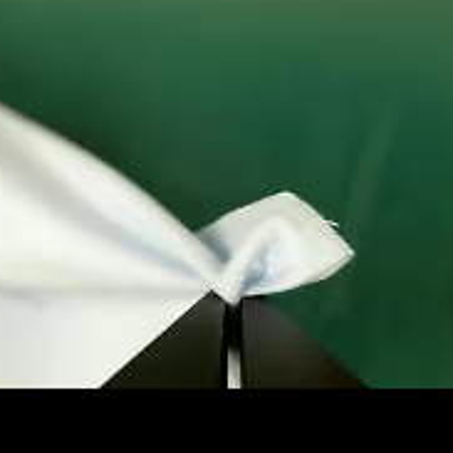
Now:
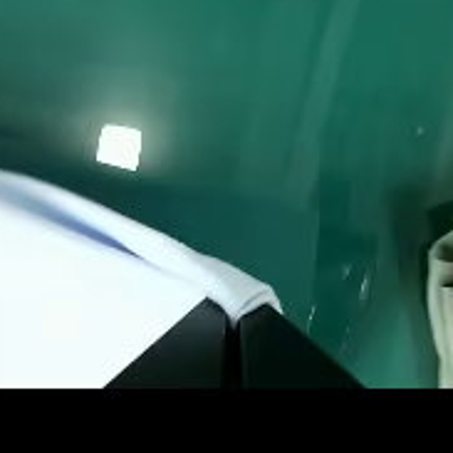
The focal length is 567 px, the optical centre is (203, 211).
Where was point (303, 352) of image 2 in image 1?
on the gripper
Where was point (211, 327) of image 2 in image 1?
on the gripper
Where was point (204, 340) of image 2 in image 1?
on the gripper
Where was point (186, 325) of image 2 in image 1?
on the gripper
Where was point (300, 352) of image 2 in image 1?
on the gripper
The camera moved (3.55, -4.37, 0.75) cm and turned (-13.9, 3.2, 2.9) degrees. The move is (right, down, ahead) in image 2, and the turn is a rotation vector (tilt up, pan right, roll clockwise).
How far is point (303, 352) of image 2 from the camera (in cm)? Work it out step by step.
In image 1: it moves with the camera, so can't triangulate
Depth by eye ≈ 11.8 cm
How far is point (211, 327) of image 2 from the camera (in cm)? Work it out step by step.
In image 1: it moves with the camera, so can't triangulate
Depth by eye ≈ 13.2 cm
